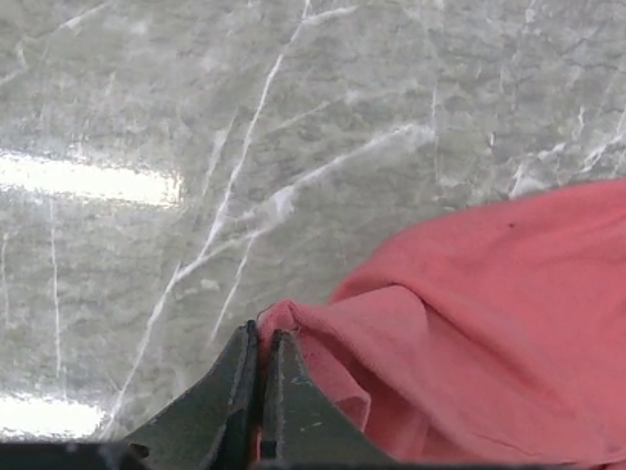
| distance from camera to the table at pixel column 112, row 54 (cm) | 29 |
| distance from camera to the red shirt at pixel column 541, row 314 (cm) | 31 |
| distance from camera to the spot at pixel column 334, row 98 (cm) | 32 |
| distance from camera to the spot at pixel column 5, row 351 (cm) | 28 |
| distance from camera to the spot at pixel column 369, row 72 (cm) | 32 |
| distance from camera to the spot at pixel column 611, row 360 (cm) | 31 |
